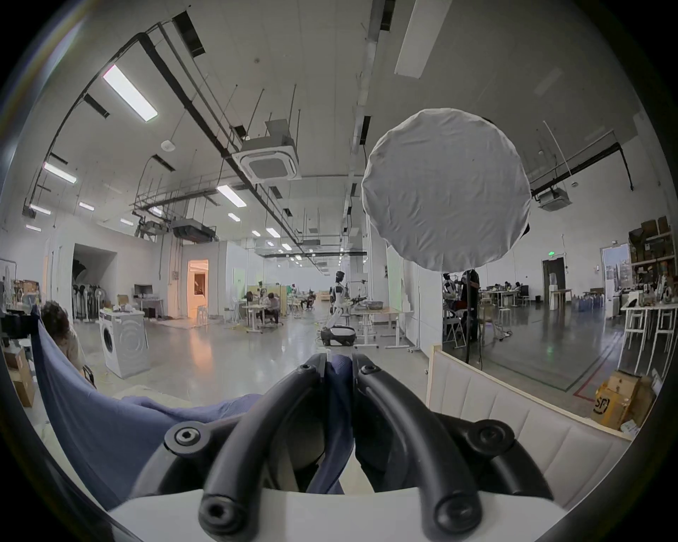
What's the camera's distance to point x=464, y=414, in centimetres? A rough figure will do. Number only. 57
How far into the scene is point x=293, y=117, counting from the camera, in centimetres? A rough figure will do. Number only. 396
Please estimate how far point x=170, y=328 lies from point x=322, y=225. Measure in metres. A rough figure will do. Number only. 7.15
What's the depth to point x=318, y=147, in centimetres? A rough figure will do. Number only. 519
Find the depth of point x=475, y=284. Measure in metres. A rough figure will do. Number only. 3.39
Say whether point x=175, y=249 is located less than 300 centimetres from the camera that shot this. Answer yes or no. no
